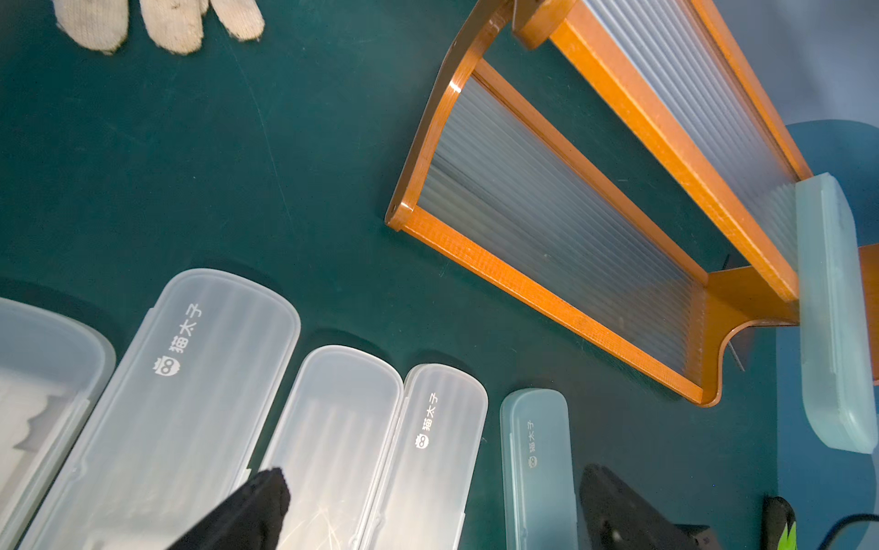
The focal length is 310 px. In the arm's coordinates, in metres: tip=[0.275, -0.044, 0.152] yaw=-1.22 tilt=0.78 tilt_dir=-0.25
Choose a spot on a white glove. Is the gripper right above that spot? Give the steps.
White glove: at (93, 21)
Spot straight below the gripper: (342, 405)
Offset right in the picture ≈ -0.142 m
Offset up in the picture ≈ 0.206 m
Picture right, in the arm's axes = (cos(yaw), sin(yaw)) = (cos(-1.22), sin(-1.22)) = (0.344, -0.939)
Picture up, in the arm's axes = (-sin(yaw), cos(yaw)) = (0.939, 0.344)
Move = offset right * picture right + offset up * picture up = -0.142 * (0.344, -0.939) + 0.206 * (0.939, 0.344) = (0.145, 0.204) m
Target = tip + move = (0.275, -0.044) + (0.145, 0.204) = (0.420, 0.160) m
Length of the move = sqrt(0.145^2 + 0.204^2) = 0.250 m
Lined up (within 0.02 m)? 0.250 >= 0.02, so no
